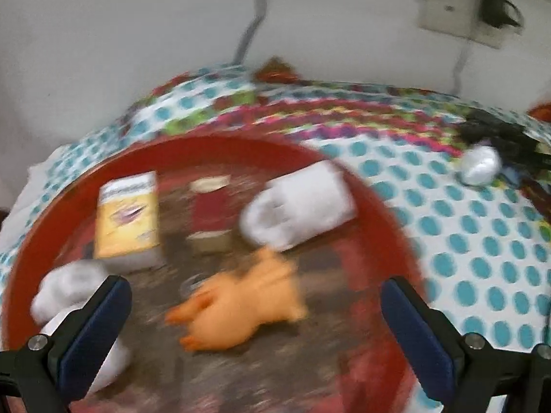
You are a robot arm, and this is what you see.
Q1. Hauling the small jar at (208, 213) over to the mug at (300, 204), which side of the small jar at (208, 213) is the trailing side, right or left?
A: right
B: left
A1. B

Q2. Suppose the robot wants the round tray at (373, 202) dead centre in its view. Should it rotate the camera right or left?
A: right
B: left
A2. A

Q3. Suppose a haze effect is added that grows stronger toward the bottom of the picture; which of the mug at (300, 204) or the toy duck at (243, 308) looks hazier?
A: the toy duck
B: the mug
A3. A

